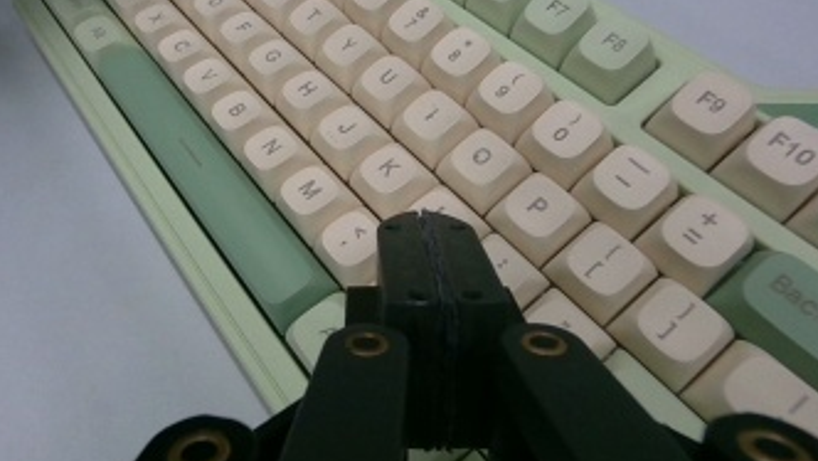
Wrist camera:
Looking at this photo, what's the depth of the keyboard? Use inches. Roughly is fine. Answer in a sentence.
In camera coordinates, the keyboard has a depth of 6 inches.
